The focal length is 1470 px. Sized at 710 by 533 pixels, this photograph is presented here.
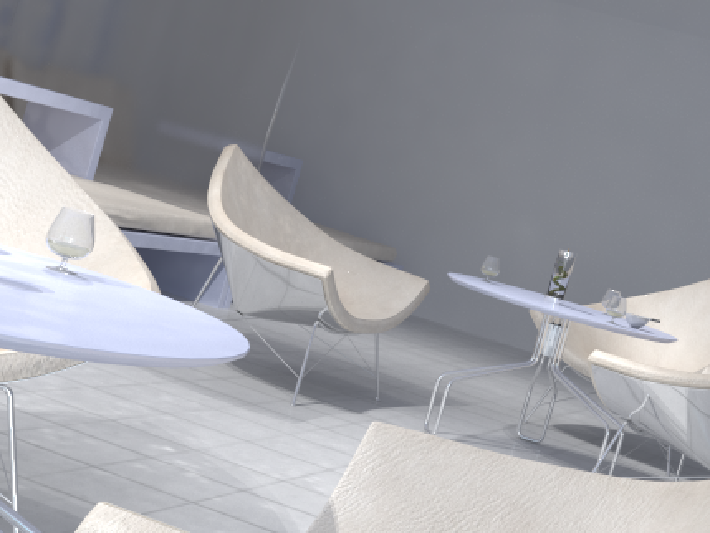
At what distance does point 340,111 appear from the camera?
956 cm

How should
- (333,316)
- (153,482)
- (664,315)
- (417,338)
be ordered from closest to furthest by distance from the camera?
(153,482) < (333,316) < (664,315) < (417,338)

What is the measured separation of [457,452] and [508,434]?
3.48 m

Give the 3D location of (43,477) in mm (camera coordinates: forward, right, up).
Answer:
(3161, -638, -437)

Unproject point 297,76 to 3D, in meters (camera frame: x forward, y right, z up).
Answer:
(9.68, -0.37, 1.24)

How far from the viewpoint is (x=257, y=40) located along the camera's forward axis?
6.94 m

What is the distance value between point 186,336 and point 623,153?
725cm

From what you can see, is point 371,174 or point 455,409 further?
point 371,174

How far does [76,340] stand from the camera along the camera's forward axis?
1639 mm

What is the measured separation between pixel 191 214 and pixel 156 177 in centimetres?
56

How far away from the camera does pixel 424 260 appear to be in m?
9.30

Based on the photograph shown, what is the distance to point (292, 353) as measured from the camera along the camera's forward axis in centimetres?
605

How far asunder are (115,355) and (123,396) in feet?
8.70

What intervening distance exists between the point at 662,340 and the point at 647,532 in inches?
118

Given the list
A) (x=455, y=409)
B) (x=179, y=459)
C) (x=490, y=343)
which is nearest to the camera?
(x=179, y=459)

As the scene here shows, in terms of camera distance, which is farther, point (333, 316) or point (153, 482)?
point (333, 316)

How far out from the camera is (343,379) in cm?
569

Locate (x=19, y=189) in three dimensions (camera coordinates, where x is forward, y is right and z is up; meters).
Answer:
(3.07, -0.67, 0.16)

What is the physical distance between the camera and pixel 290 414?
4649mm

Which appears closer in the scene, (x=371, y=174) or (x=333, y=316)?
(x=333, y=316)

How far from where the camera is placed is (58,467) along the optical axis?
3.27 metres

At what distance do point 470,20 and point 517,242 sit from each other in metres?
1.45

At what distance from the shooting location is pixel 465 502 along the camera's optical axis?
1941mm
